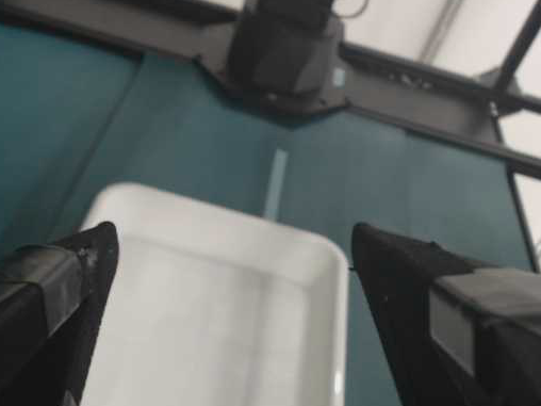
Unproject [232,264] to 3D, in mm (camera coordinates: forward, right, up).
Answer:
(603, -34, -55)

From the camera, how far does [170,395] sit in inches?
19.39

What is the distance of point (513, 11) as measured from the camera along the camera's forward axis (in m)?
1.370

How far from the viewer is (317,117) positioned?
0.803 m

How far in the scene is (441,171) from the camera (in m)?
0.799

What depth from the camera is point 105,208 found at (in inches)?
22.50

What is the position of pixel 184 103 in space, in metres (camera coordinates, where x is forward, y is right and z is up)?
(0.756, -0.096, 0.111)

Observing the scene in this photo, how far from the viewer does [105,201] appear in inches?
22.50

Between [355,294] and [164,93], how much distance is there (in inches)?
12.53

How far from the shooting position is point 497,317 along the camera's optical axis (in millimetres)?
101

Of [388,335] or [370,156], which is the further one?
[370,156]

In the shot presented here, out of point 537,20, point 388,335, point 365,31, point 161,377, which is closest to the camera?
point 388,335

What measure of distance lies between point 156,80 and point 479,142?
0.404 metres

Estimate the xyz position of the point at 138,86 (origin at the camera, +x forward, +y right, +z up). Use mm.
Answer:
(759, -148, 131)

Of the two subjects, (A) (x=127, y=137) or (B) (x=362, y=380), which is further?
(A) (x=127, y=137)

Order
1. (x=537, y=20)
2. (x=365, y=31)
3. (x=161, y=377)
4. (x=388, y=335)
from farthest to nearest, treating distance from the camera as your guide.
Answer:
(x=365, y=31) → (x=537, y=20) → (x=161, y=377) → (x=388, y=335)

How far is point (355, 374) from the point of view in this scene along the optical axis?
1.821ft

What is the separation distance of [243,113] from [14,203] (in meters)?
0.283

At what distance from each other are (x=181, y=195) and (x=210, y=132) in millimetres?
108

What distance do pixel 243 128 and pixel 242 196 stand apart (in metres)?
0.112

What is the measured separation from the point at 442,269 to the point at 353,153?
0.652m

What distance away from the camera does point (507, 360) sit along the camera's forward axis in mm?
97

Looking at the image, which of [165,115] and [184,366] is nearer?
[184,366]
